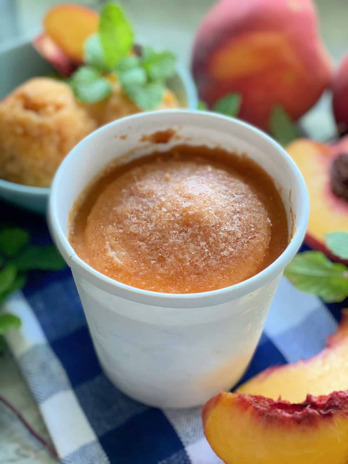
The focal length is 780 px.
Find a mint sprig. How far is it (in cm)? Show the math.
Position in the image: (120, 64)
Endpoints: (86, 41), (162, 92)
Size in the image = √((162 − 86)² + (92 − 41)²) = 92 px
Real size ≈ 4.6 cm
Distance = focal length × real size / size in the image = 780 × 4.6 / 92 = 39.0 cm
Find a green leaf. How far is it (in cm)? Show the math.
Position in the image: (40, 259)
Endpoints: (14, 259), (62, 258)
Size in the image = √((62 − 14)² + (259 − 258)²) = 48 px
Real size ≈ 2.3 cm
Distance = focal length × real size / size in the image = 780 × 2.3 / 48 = 37.4 cm
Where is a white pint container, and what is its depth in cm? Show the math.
Position in the image: (160, 321)
Endpoints: (174, 110), (174, 407)
Size in the image = 407 − 110 = 297 px
Real size ≈ 11.4 cm
Distance = focal length × real size / size in the image = 780 × 11.4 / 297 = 29.9 cm
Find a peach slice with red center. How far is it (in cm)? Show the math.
Position in the image: (71, 27)
Endpoints: (65, 3), (79, 62)
Size in the image = √((79 − 65)² + (62 − 3)²) = 61 px
Real size ≈ 3.2 cm
Distance = focal length × real size / size in the image = 780 × 3.2 / 61 = 40.9 cm
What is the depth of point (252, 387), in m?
0.326
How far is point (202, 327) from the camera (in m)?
0.282
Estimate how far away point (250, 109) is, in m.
0.444
